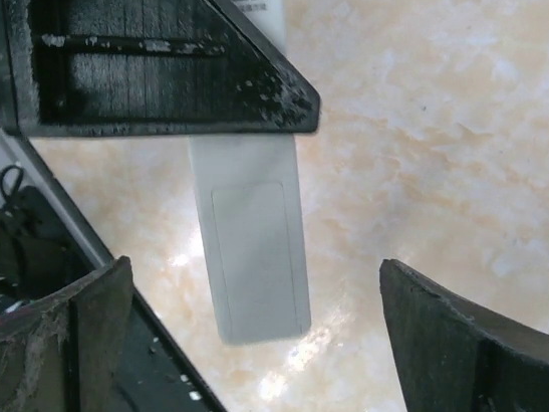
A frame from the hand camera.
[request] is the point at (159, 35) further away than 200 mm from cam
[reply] No.
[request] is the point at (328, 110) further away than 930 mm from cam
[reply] No.
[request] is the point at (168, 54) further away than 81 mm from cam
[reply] Yes.
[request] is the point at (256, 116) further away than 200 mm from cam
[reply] No.
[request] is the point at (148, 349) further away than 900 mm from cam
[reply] No.
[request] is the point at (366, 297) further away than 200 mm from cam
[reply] Yes.
